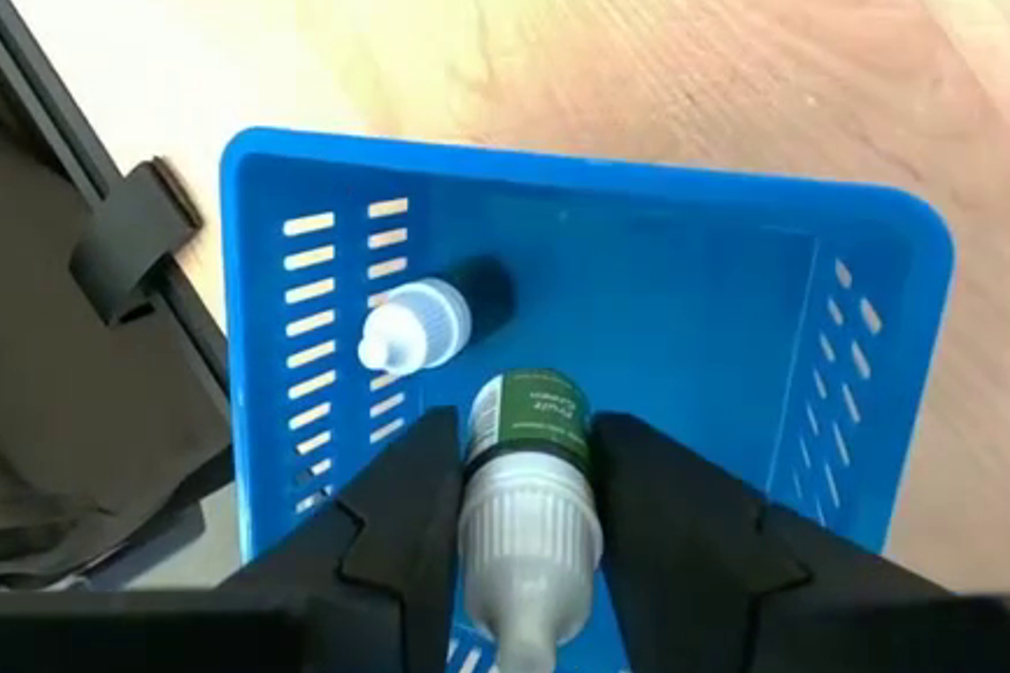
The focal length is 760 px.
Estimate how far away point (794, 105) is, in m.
0.14
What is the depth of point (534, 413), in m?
0.10
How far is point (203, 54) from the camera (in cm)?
20.3
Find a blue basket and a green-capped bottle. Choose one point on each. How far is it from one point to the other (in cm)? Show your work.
Blue basket: pixel (750, 303), depth ≈ 15.6 cm
Green-capped bottle: pixel (520, 494), depth ≈ 8.6 cm
Difference across the image ≈ 5.9 cm
Depth difference = 15.6 - 8.6 = 7.0 cm
Total distance = sqrt(difference across the image^2 + depth difference^2) = sqrt(5.9^2 + 7.0^2) = 9.2 cm
